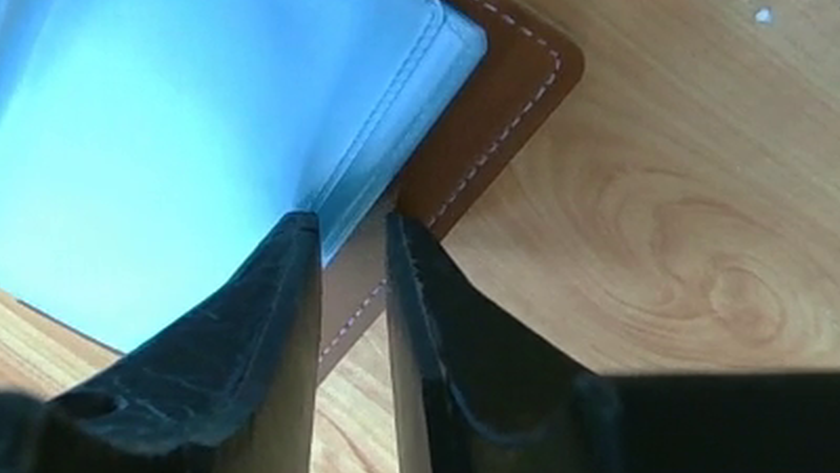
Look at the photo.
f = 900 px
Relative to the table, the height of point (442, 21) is 0mm.
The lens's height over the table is 128mm.
